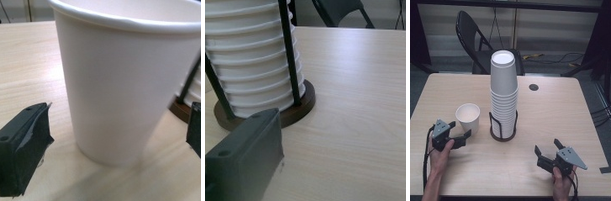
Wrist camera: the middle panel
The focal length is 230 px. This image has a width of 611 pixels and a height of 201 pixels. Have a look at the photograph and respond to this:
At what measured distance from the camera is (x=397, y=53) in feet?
1.178

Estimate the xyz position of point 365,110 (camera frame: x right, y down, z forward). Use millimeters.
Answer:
(62, 10, 233)

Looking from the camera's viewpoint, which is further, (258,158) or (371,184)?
(371,184)

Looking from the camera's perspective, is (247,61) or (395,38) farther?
(395,38)

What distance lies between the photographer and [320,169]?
6.88 inches

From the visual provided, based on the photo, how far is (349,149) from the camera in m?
0.188

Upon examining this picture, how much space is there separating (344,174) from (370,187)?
2.3 cm

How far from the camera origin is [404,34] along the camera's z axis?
17.52 inches

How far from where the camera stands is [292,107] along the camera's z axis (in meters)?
0.238

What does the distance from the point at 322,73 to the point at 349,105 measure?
0.096 metres

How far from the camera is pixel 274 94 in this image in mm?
224

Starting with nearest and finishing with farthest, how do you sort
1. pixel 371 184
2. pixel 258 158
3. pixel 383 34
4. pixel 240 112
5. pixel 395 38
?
pixel 258 158 < pixel 371 184 < pixel 240 112 < pixel 395 38 < pixel 383 34

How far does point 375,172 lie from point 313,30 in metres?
0.455

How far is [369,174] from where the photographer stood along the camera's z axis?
0.530ft

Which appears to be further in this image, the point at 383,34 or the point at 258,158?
the point at 383,34

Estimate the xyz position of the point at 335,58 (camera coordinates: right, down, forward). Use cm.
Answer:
(5.0, -6.8, 37.4)

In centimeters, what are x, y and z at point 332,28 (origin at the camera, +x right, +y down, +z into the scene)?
(6.5, -16.9, 54.4)

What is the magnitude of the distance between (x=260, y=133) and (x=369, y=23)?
1.165 metres

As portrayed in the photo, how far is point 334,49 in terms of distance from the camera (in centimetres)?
41.6

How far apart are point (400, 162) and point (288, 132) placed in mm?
107

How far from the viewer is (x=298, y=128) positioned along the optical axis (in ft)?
0.742

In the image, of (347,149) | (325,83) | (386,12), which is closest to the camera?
(347,149)

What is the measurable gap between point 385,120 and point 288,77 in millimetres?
101
